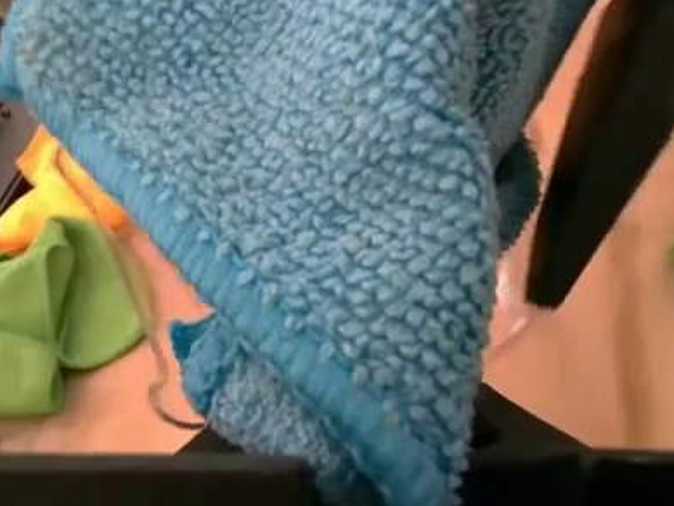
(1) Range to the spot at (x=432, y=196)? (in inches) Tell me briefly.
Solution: About 2.4 inches.
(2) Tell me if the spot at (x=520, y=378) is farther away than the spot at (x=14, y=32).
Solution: Yes
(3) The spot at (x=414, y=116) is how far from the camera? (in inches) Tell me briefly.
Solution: Estimated at 2.4 inches.
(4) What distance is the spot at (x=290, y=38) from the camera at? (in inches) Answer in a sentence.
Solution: I'd say 2.6 inches.
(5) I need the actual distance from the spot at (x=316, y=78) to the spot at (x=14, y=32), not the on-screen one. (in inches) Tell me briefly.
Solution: Somewhere around 1.5 inches.
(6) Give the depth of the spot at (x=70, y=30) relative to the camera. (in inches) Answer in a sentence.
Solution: It's roughly 2.6 inches from the lens.
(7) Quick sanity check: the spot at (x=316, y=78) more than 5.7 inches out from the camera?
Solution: No
